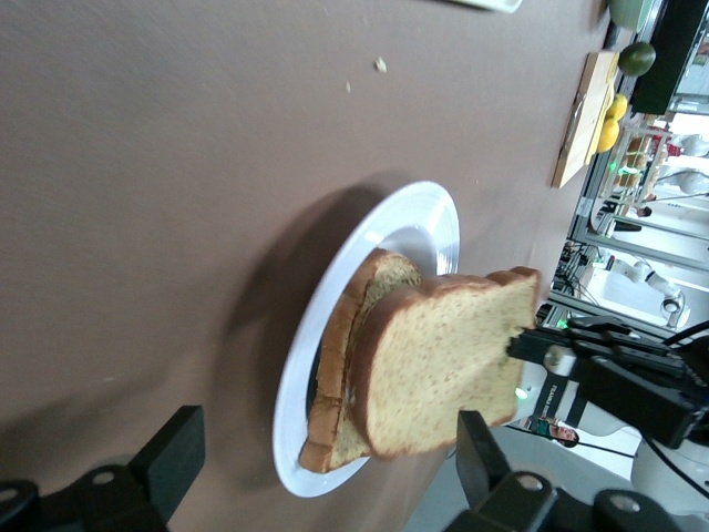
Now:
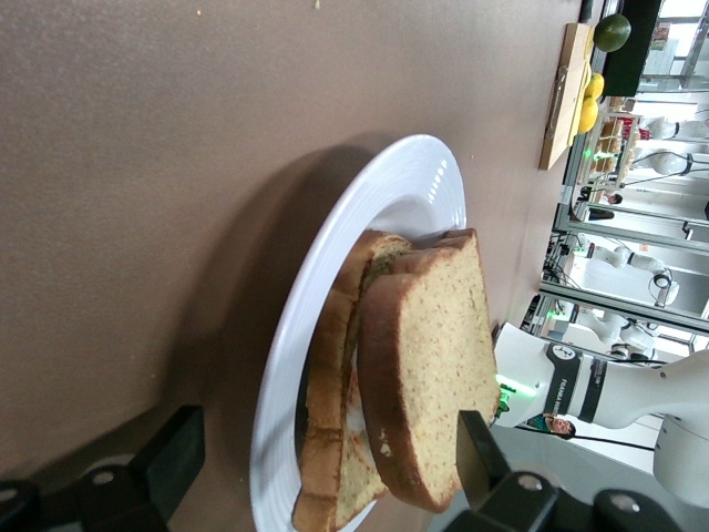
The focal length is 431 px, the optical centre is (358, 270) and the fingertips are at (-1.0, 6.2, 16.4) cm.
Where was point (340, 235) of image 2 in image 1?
[351, 257]
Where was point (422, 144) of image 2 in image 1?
[424, 188]
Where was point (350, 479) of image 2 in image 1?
[344, 436]
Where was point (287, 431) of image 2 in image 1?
[301, 394]
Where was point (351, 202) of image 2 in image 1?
[361, 235]
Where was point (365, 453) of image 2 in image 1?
[356, 420]
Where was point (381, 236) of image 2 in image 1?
[384, 254]
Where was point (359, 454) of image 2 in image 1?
[353, 420]
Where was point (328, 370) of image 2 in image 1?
[335, 354]
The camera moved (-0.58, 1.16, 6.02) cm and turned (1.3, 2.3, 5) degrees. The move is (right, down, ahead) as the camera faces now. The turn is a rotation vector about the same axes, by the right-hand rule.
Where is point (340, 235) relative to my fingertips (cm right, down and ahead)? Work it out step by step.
In image 1: (351, 257)
Lens distortion: small
With the camera's turn undone = (351, 257) rotated by (-1.3, -2.3, -5) degrees = (333, 268)
Disparity in y = 268 - 235 = 33 px
Pixels from centre = 268 - 270 = -2 px
Depth = (focal length * move down - pixels from centre * move ahead) / disparity = (431 * 1.16 - (-2) * 6.02) / 33 = (499.96 - (-12.04)) / 33 = 512 / 33 = 15.5 cm
Right of the camera = (x - centre x) * depth / focal length = (340 - 358) * 15.5 / 431 = -0.6 cm
Down from the camera = (y - centre y) * depth / focal length = (235 - 270) * 15.5 / 431 = -1.3 cm
From the fingertips = (right, down, depth) - fingertips = (-0.6, -1.3, 15.5) - (-1.0, 6.2, 16.4) = (0.4, -7.5, -0.9) cm
Is that point where the fingertips would close? no
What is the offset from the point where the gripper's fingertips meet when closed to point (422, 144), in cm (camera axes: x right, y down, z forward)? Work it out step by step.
In image 1: (424, 188)
Lens distortion: small
With the camera's turn undone = (424, 188) rotated by (-1.3, -2.3, -5) degrees = (399, 194)
Disparity in y = 194 - 144 = 50 px
Pixels from centre = 194 - 270 = -76 px
Depth = (focal length * move down - pixels from centre * move ahead) / disparity = (431 * 1.16 - (-76) * 6.02) / 50 = (499.96 - (-457.52)) / 50 = 957.48 / 50 = 19.1 cm
Right of the camera = (x - centre x) * depth / focal length = (422 - 358) * 19.1 / 431 = 2.8 cm
Down from the camera = (y - centre y) * depth / focal length = (144 - 270) * 19.1 / 431 = -5.6 cm
From the fingertips = (right, down, depth) - fingertips = (2.8, -5.6, 19.1) - (-1.0, 6.2, 16.4) = (3.8, -11.8, 2.7) cm
Is that point where the fingertips would close? no
